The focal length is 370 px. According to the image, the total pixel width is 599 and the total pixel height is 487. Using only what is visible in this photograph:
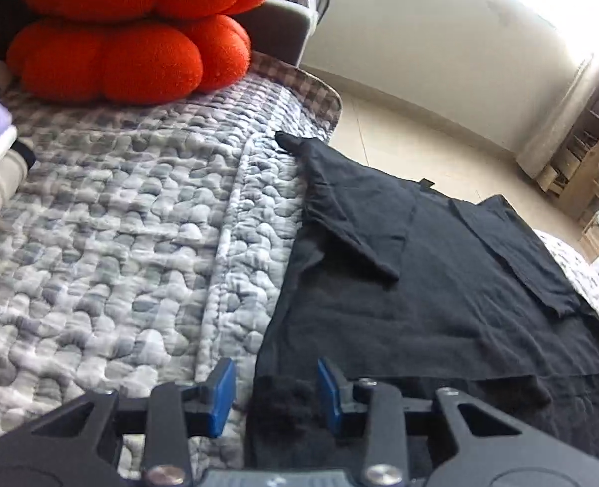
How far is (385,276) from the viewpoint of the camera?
0.859ft

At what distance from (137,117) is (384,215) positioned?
29.2 cm

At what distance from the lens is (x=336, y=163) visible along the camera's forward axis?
1.154 feet

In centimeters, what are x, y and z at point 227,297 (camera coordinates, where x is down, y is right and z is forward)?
(3.2, -4.3, 21.9)

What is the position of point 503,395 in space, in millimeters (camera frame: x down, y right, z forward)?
(103, 147, 220)

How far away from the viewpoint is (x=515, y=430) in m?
0.069

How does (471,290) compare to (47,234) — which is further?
(471,290)

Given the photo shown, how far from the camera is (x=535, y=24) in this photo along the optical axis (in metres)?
1.688

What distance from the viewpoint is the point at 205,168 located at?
0.337 meters

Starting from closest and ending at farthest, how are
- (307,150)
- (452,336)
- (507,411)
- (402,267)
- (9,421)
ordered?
(9,421) < (507,411) < (452,336) < (402,267) < (307,150)

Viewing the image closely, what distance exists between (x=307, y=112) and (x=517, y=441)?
0.667m

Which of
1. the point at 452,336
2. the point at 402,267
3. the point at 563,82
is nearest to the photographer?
the point at 452,336

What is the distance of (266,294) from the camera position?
22.9 centimetres

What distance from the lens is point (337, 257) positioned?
26.1cm

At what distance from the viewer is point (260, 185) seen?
0.311 meters

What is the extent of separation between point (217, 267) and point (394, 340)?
0.122m

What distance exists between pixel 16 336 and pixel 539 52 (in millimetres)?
2707

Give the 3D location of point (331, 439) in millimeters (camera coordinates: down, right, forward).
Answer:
(93, 16, 161)

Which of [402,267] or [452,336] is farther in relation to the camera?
[402,267]

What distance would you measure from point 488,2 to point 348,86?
1.081 m

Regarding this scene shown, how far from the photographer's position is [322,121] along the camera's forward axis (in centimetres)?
67.5

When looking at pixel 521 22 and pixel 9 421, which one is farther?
pixel 521 22

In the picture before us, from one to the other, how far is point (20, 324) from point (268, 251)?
0.568 ft
